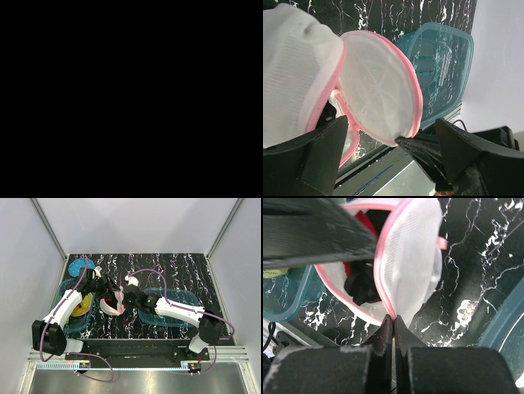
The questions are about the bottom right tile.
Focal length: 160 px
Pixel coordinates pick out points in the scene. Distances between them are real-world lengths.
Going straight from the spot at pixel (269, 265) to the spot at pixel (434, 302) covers 0.249 meters.
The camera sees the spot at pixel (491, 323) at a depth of 0.179 meters.
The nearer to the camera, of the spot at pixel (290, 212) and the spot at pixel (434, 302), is the spot at pixel (290, 212).
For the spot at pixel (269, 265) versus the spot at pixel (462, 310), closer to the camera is the spot at pixel (269, 265).
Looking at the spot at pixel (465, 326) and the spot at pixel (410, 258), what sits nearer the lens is the spot at pixel (410, 258).
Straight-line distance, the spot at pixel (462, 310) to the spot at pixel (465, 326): 0.026 meters.
